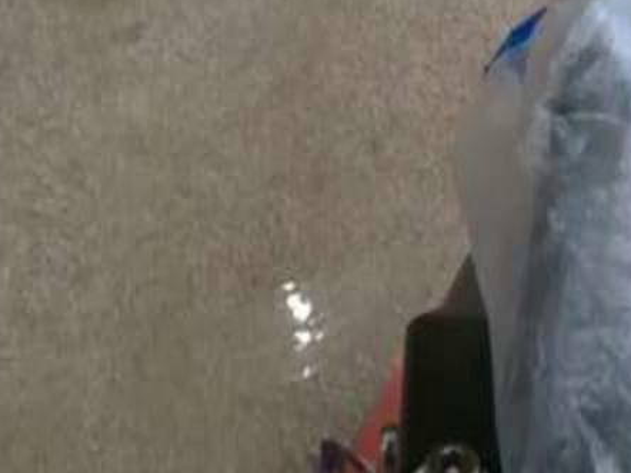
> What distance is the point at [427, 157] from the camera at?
42.1 cm, roughly.
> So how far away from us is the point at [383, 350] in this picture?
The point at [383, 350] sits about 37.2 cm away.
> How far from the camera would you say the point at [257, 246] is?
Somewhere near 39.0 cm.
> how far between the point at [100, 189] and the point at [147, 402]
roughly 9.5 cm
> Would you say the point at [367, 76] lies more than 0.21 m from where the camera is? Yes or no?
yes
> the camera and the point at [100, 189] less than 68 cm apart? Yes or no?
yes
